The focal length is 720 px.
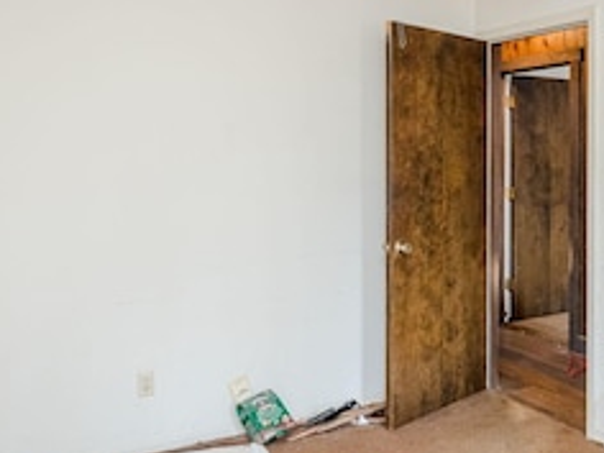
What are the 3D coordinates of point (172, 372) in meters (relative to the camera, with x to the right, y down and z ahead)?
(-0.55, 0.65, 3.46)

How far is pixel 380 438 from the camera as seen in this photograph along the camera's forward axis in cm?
346

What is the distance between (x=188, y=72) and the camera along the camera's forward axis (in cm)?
338

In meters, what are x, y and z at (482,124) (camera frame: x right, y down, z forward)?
(0.99, -0.56, 3.82)

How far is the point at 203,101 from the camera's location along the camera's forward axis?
3425 mm

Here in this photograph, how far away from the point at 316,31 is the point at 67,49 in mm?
1136

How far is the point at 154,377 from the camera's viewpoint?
3.43m

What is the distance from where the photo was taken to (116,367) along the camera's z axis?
132 inches

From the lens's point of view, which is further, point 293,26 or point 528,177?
point 528,177

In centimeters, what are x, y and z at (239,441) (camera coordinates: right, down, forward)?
(-26, 99, 353)

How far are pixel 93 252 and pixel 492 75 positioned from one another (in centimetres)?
225

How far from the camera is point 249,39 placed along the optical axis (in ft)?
11.5

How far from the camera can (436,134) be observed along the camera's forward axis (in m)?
3.62

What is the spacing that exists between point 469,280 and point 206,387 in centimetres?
143

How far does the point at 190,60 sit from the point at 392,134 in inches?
38.3

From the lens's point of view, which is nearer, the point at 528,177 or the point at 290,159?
the point at 290,159

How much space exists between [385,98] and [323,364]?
1406mm

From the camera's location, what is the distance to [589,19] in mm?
3193

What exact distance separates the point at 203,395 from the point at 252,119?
130cm

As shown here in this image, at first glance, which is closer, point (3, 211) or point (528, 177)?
point (3, 211)

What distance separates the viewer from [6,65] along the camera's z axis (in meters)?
3.11
